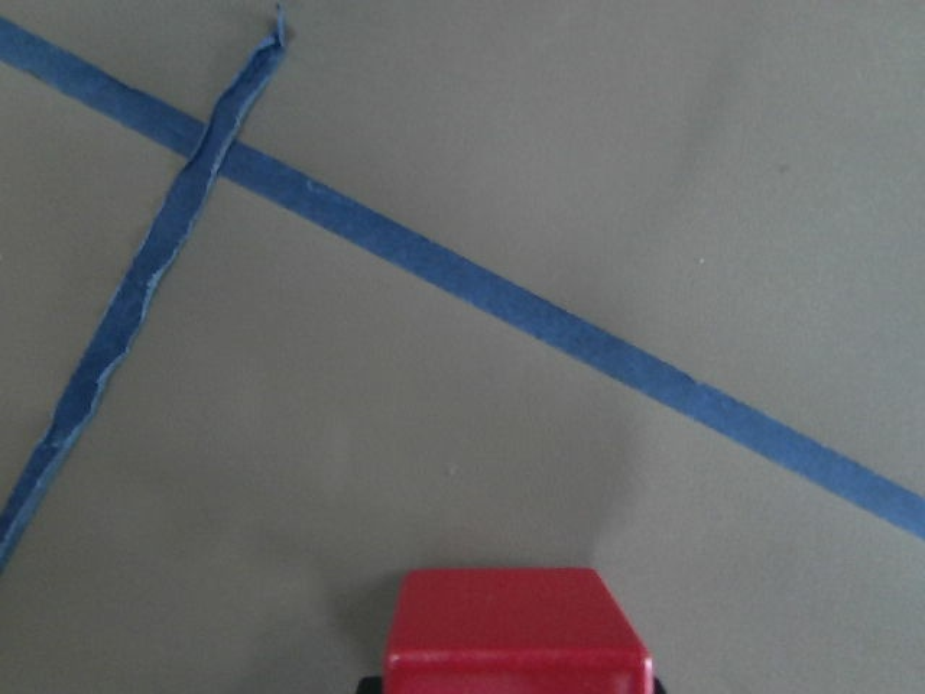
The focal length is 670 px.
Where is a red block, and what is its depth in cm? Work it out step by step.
Location: (473, 629)
Endpoints: (390, 631), (633, 631)
Apparent size = 633 - 390 = 243 px
Actual size ≈ 5.1 cm
Depth = focal length * actual size / apparent size = 670 * 5.1 / 243 = 14.1 cm
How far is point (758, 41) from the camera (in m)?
0.178
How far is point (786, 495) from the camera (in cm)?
17.9
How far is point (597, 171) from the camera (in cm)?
17.6
